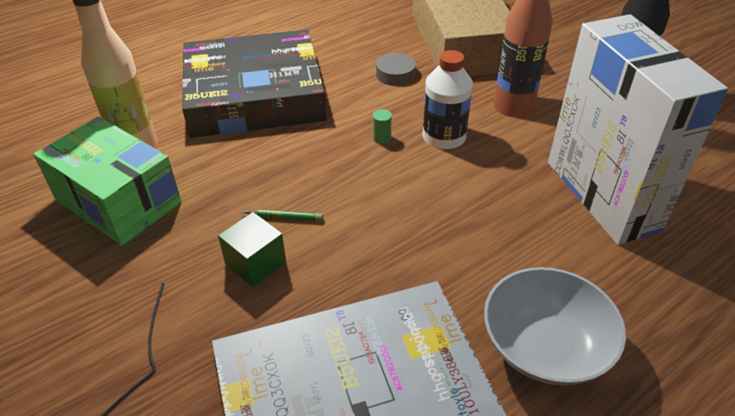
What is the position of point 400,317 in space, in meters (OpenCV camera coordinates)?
(0.035, 0.114, 0.663)

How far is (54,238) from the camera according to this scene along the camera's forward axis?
76.2cm

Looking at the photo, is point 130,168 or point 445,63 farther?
point 445,63

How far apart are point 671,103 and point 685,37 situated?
56.4 cm

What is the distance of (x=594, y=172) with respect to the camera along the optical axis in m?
0.757

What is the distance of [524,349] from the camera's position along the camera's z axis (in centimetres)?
64.3

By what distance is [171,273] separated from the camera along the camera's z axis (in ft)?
2.371

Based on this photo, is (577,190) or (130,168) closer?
(130,168)

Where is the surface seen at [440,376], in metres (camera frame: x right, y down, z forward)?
(0.070, 0.162, 0.614)

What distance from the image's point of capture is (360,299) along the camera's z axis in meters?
0.695

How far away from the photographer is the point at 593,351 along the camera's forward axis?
0.634 meters

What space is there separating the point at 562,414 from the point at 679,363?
139mm

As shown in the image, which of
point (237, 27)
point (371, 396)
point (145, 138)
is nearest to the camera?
point (371, 396)

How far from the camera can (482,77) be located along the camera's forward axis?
3.279 feet

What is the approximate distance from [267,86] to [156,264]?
1.004ft

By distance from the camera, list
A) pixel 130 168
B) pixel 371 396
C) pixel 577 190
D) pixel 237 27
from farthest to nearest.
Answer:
pixel 237 27 > pixel 577 190 > pixel 130 168 > pixel 371 396

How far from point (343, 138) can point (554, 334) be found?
399 mm

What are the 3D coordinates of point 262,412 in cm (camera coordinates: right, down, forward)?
(-9.7, 18.9, 58.8)

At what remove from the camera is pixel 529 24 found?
32.50 inches

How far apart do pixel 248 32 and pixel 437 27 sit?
0.337m

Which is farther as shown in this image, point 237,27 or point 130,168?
point 237,27

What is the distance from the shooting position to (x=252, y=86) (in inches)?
35.40

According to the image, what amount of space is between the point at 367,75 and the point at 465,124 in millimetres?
217
